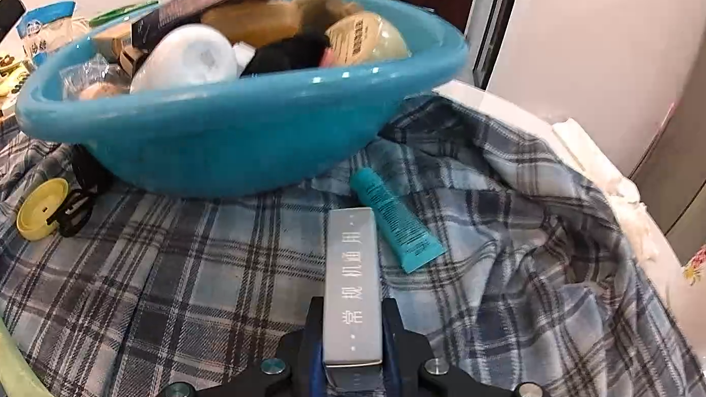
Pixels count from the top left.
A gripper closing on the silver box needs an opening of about 1.9 centimetres.
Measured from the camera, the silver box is 10.7 centimetres away.
